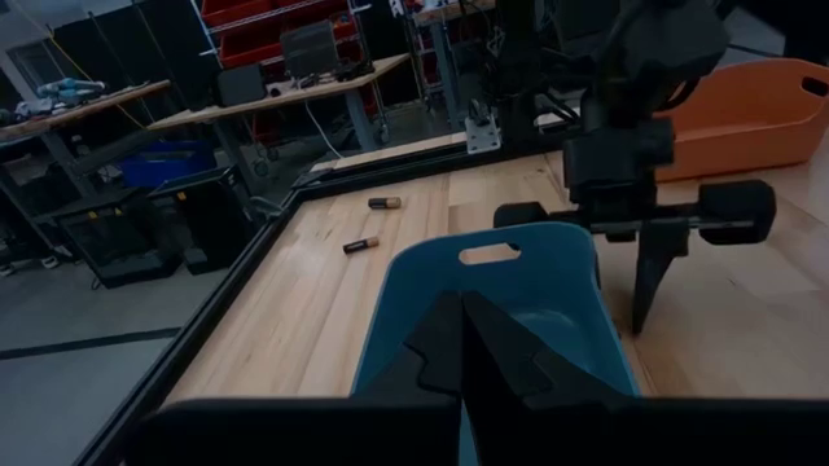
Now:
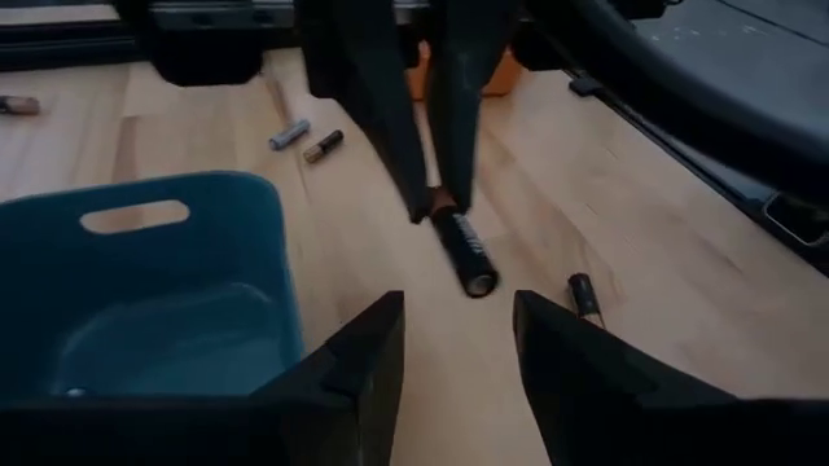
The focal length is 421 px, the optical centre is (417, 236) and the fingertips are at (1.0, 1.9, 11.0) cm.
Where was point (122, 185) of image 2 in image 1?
[484, 231]
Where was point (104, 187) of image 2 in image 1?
[474, 232]
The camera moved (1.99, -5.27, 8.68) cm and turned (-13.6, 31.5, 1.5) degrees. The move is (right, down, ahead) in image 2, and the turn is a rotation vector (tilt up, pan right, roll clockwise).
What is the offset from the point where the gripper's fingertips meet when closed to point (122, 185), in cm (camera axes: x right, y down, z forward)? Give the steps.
In image 1: (484, 231)
Lens distortion: small
With the camera's turn undone = (484, 231) rotated by (13.6, -31.5, -1.5) degrees = (238, 123)
Shift in x = 238 - 122 = 116 px
Pixels from centre = 238 - 417 = -179 px
Depth = (focal length * move right - pixels from centre * move ahead) / shift = (421 * 1.99 - (-179) * 8.68) / 116 = (837.79 - (-1553.72)) / 116 = 2391.51 / 116 = 20.6 cm
Right of the camera: about -14.6 cm
Down from the camera: about -2.5 cm
Offset = (right, down, depth) - fingertips = (-14.6, -2.5, 20.6) - (1.0, 1.9, 11.0) = (-15.6, -4.4, 9.6) cm
If I closed now, would that point be between the fingertips? no
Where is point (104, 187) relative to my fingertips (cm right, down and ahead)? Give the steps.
In image 1: (474, 232)
Lens distortion: small
With the camera's turn undone = (474, 232) rotated by (13.6, -31.5, -1.5) degrees = (226, 124)
Shift in x = 226 - 104 = 122 px
Pixels from centre = 226 - 417 = -191 px
Depth = (focal length * move right - pixels from centre * move ahead) / shift = (421 * 1.99 - (-191) * 8.68) / 122 = (837.79 - (-1657.88)) / 122 = 2495.67 / 122 = 20.5 cm
Right of the camera: about -15.5 cm
Down from the camera: about -2.5 cm
Offset = (right, down, depth) - fingertips = (-15.5, -2.5, 20.5) - (1.0, 1.9, 11.0) = (-16.5, -4.4, 9.5) cm
If I closed now, would that point be between the fingertips? no
